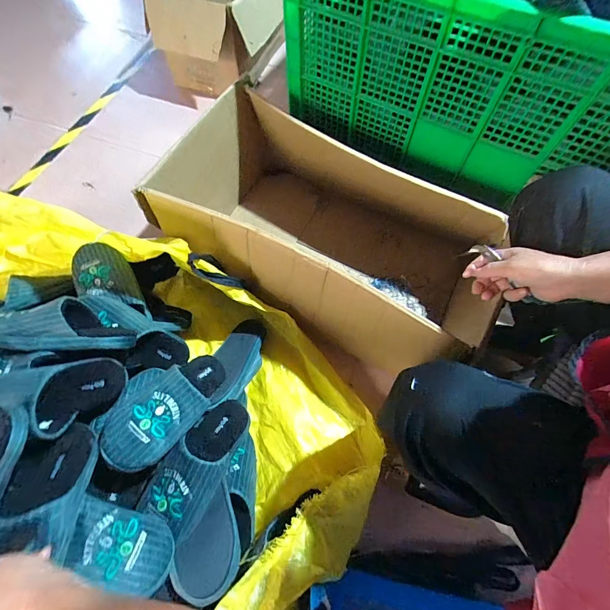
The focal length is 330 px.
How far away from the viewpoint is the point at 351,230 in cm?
99.1

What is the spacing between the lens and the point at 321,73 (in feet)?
2.617

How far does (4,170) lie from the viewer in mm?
1131

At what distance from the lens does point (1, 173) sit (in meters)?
1.126

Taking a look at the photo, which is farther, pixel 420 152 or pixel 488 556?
pixel 420 152

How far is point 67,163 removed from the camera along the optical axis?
3.442 ft

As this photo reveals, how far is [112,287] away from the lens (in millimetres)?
700

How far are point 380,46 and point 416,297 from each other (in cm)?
57.6

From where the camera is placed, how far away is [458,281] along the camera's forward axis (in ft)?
2.740

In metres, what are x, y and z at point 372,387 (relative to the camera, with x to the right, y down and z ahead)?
(0.163, 0.200, 0.789)

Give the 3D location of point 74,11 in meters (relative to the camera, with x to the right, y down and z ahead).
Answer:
(-1.358, -1.729, 1.929)

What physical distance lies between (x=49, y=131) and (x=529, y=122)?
1473 mm

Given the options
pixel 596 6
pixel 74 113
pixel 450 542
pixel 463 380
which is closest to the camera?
pixel 463 380

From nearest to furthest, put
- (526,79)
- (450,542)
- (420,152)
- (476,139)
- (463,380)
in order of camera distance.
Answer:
(463,380), (526,79), (450,542), (476,139), (420,152)

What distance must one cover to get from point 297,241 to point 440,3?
58.8cm

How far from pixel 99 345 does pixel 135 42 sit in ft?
4.732

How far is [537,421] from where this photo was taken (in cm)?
35.3

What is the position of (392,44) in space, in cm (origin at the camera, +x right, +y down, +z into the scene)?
(18.1, -54.1, 68.0)

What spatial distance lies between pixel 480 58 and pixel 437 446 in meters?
0.694

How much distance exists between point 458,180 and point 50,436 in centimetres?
95.4

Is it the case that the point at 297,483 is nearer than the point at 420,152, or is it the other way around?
the point at 297,483

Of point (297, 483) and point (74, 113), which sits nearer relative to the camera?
point (297, 483)

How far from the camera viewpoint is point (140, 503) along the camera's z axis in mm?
532
